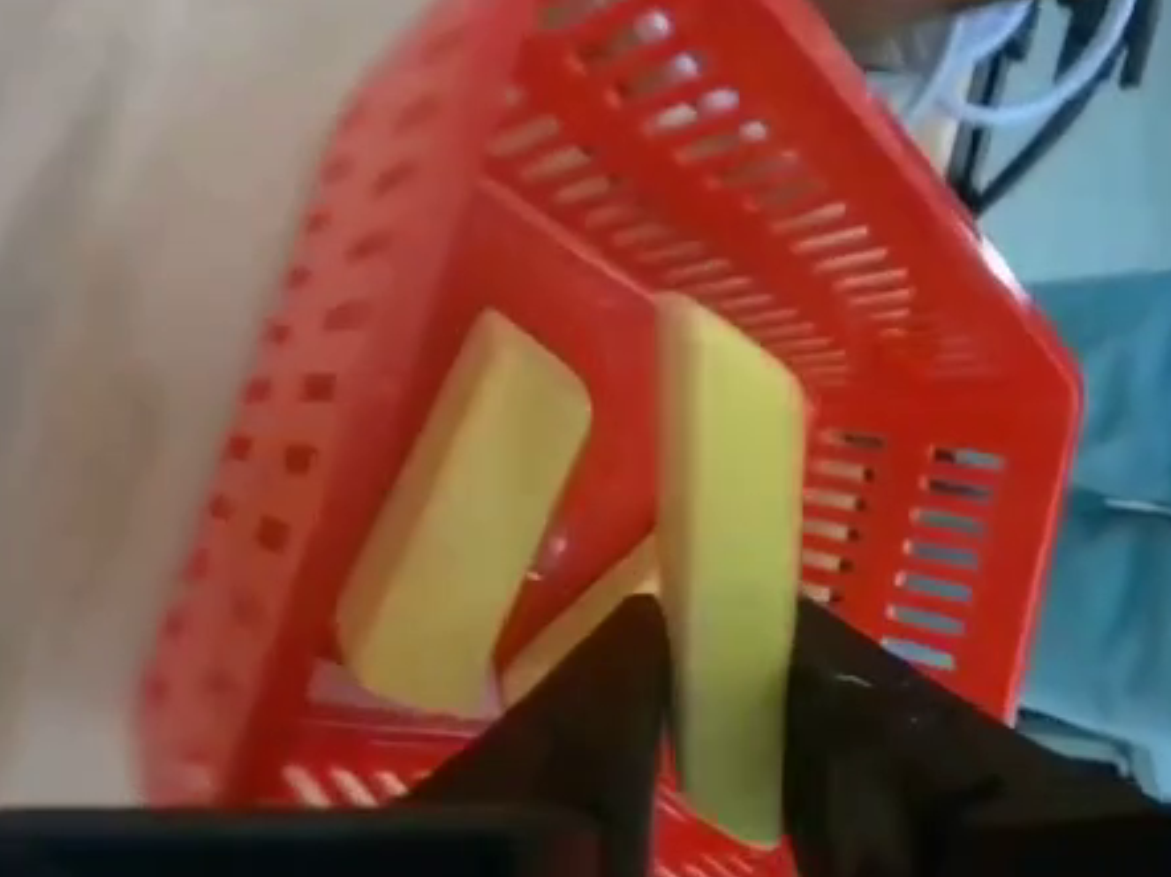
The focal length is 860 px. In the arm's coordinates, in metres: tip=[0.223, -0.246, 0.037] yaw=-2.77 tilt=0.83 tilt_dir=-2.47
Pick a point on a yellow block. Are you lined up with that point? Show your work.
Yellow block: pixel (729, 584)
Spot straight below the gripper: (531, 574)
Error right in the image ≈ -0.019 m (measured parallel to the ground, though from here the point appears right of the landing spot)
Error up in the image ≈ 0.012 m
Image right, in the arm's axes = (cos(yaw), sin(yaw)) = (cos(-2.77), sin(-2.77)) = (-0.932, -0.363)
Image up, in the arm's axes = (-sin(yaw), cos(yaw)) = (0.363, -0.932)
Move = error right · image right + error up · image up = -0.019 · (-0.932, -0.363) + 0.012 · (0.363, -0.932) = (0.022, -0.004) m
Target = tip + move = (0.223, -0.246) + (0.022, -0.004) = (0.245, -0.250) m
Length of the move = √(0.022² + (-0.004)²) = 0.022 m
Lined up (within 0.02 m)? 0.022 ≥ 0.02, so no
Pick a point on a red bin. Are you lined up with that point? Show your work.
Red bin: pixel (899, 385)
Spot straight below the gripper: (531, 574)
Error right in the image ≈ 0.097 m
Error up in the image ≈ 0.028 m
Image right, in the arm's axes = (cos(yaw), sin(yaw)) = (cos(-2.77), sin(-2.77)) = (-0.932, -0.363)
Image up, in the arm's axes = (-sin(yaw), cos(yaw)) = (0.363, -0.932)
Move = error right · image right + error up · image up = 0.097 · (-0.932, -0.363) + 0.028 · (0.363, -0.932) = (-0.080, -0.061) m
Target = tip + move = (0.223, -0.246) + (-0.080, -0.061) = (0.143, -0.307) m
Length of the move = √((-0.080)² + (-0.061)²) = 0.101 m
Lined up (within 0.02 m)? 0.101 ≥ 0.02, so no
